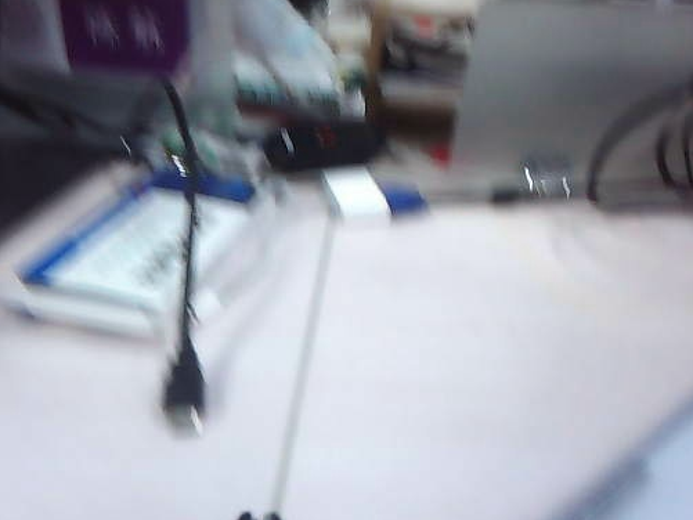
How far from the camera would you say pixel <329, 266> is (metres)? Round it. About 0.44 metres.
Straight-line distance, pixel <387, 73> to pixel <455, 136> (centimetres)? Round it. About 9 centimetres.
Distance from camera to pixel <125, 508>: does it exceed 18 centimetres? Yes.
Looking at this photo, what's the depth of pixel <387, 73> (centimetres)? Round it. About 60 centimetres.
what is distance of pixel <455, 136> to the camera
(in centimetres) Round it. About 57 centimetres.
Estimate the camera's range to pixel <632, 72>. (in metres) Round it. About 0.53 metres.
